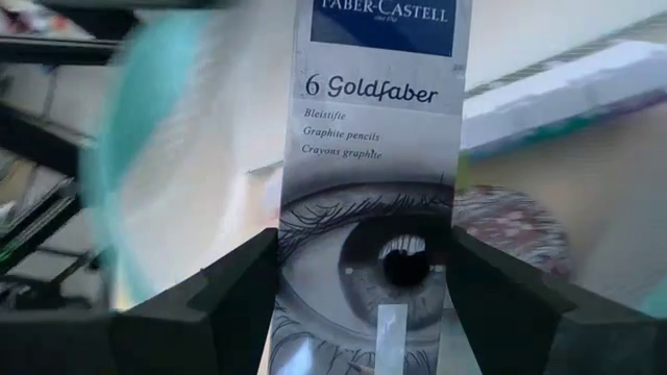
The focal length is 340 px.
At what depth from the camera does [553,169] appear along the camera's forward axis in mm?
187

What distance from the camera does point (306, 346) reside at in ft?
0.317

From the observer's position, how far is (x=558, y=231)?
172 mm

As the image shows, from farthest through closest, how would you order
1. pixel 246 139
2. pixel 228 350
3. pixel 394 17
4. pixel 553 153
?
pixel 246 139
pixel 553 153
pixel 394 17
pixel 228 350

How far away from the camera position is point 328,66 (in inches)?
3.69

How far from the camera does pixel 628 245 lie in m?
0.157

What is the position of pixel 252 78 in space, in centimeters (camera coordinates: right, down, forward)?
(-8.6, -11.6, 35.8)

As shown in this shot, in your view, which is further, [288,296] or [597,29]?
[597,29]

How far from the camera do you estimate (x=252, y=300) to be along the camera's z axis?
0.252 ft

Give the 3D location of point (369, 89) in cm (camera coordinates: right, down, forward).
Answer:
(1.0, -2.8, 9.5)

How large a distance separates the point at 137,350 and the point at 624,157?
22.3 centimetres

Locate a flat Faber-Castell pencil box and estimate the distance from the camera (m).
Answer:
(371, 156), 0.095 m

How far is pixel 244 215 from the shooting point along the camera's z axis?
278mm

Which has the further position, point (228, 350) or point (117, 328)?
point (228, 350)

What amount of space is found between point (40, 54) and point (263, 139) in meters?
0.222

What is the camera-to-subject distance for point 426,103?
95 mm

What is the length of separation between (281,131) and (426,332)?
9.22 inches

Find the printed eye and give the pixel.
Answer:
(312, 259)

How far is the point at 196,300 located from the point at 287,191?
4.1cm
